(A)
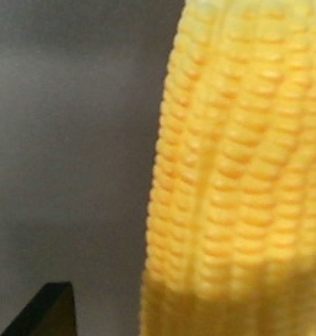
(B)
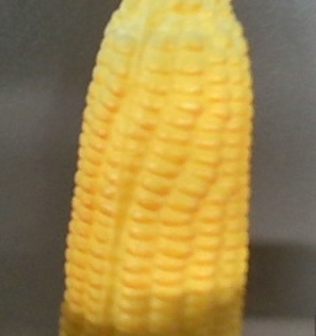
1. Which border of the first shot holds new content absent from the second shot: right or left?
left
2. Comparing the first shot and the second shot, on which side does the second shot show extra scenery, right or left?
right
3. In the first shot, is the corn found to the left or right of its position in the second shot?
right
